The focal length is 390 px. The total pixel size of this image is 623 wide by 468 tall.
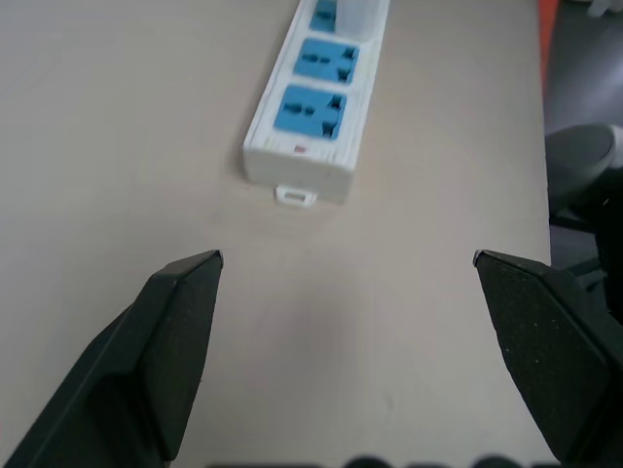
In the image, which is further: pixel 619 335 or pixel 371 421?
pixel 371 421

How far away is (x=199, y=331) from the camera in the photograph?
0.084 metres

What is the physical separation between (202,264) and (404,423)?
0.125 meters

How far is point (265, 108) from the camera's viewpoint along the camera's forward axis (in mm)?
198

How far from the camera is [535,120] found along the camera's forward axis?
0.254 metres

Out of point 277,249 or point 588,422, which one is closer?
point 588,422

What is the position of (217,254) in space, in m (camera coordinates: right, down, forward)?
(-0.025, 0.005, 0.101)

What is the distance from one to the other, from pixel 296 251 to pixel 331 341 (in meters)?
0.051

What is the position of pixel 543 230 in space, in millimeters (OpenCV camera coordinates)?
(130, -3, 213)

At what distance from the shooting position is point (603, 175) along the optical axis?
1.253ft

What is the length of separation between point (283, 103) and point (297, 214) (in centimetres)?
5.9

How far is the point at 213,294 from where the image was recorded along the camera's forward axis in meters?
0.097

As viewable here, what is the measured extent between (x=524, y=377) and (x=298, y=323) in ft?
0.372

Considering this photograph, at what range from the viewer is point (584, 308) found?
6.7 centimetres

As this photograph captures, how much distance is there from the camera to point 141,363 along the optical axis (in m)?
0.060

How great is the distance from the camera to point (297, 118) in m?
0.196

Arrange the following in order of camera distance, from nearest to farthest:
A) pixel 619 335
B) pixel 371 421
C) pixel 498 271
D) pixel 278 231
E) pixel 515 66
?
pixel 619 335 < pixel 498 271 < pixel 371 421 < pixel 278 231 < pixel 515 66

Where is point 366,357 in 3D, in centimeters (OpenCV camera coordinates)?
(2.5, 5.6, 17.5)

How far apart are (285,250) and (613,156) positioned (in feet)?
1.219

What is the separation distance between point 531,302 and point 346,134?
0.136 meters

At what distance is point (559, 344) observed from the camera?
0.069 metres

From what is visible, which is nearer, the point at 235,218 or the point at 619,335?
the point at 619,335

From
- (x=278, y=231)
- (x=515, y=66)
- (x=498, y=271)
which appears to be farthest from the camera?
(x=515, y=66)
